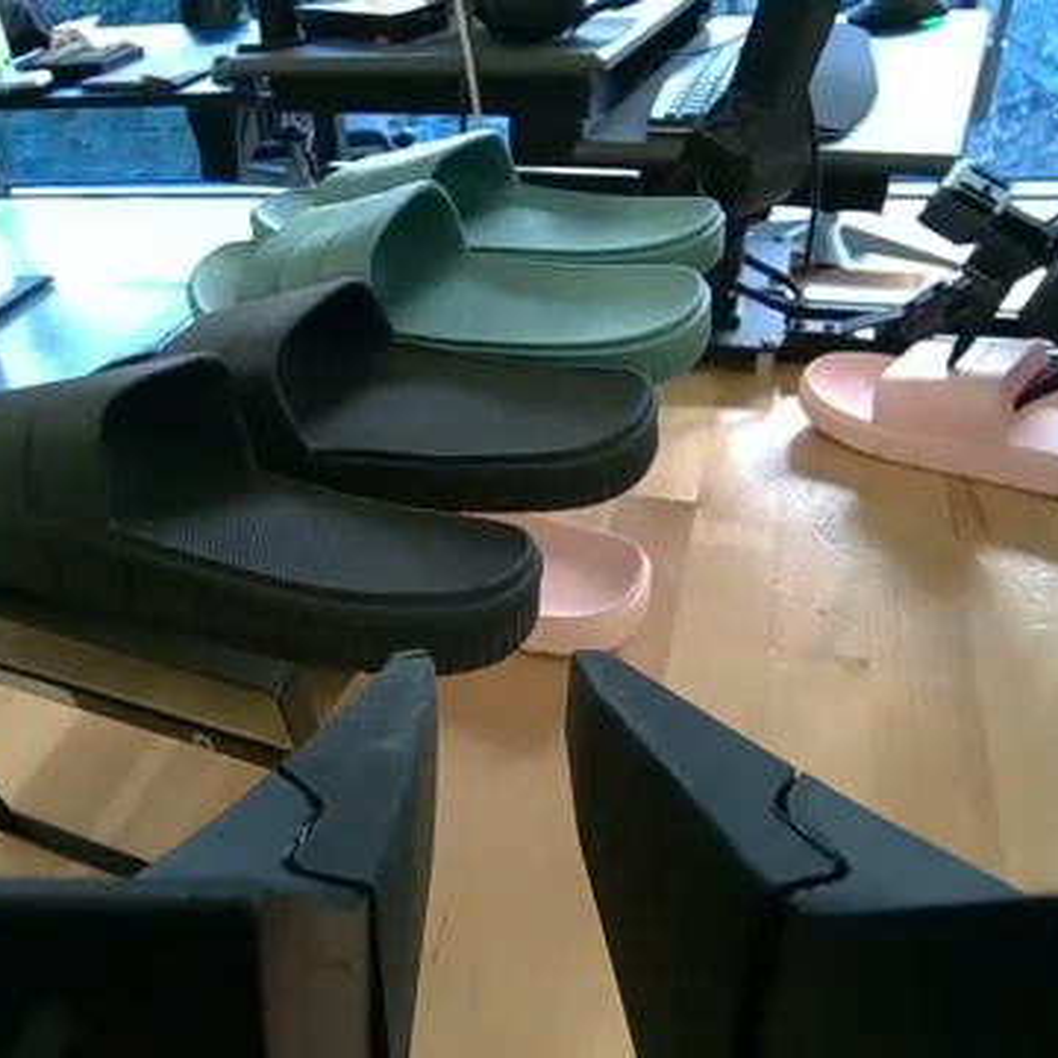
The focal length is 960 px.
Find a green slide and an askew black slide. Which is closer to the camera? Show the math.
Green slide: pixel (477, 304), depth ≈ 44.2 cm
Askew black slide: pixel (77, 489), depth ≈ 27.4 cm
Depths: 27.4 < 44.2
Closer to the camera: askew black slide
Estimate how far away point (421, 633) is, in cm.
25.8
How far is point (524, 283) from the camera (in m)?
0.45
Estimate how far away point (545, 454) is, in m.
0.34
